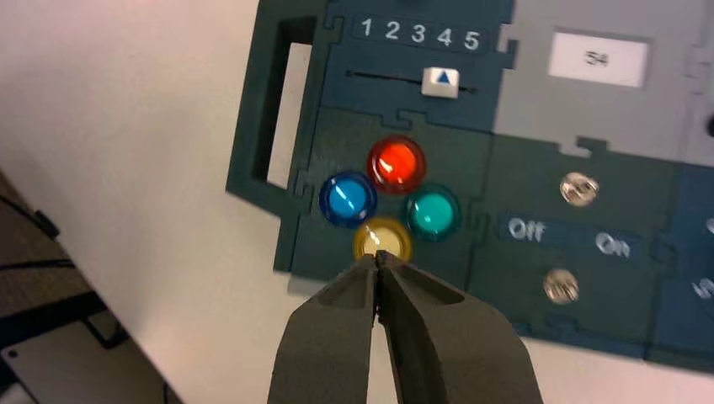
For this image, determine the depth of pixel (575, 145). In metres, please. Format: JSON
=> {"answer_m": 0.193}
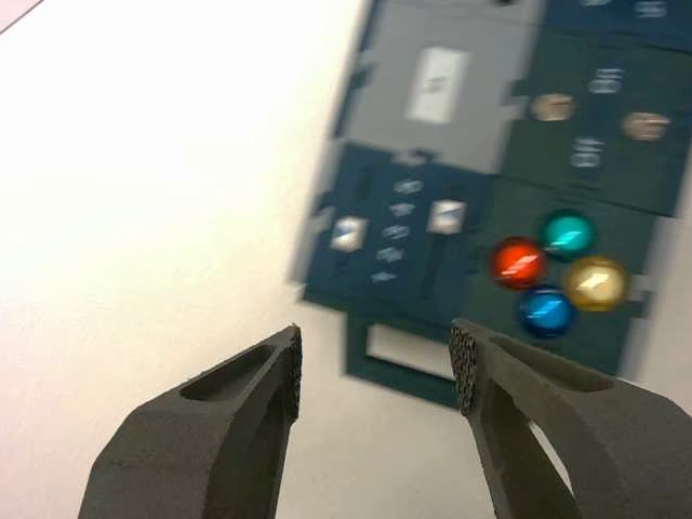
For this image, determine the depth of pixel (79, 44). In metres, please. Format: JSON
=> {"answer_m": 0.440}
